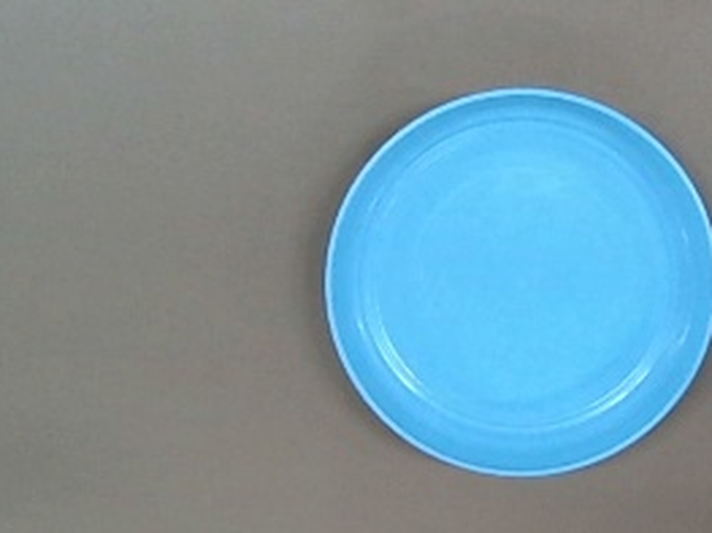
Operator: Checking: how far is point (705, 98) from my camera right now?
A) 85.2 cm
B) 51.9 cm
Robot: B
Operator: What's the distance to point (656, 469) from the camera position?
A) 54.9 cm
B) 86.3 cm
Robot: A
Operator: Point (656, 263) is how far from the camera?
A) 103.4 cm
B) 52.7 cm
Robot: B
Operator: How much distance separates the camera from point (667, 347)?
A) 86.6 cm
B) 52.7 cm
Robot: B
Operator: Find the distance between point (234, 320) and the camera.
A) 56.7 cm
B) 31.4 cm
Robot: A
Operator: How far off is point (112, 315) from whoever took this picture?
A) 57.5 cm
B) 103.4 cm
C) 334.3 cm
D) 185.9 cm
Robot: A
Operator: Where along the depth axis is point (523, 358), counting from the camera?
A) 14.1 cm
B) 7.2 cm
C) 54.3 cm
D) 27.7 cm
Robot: C
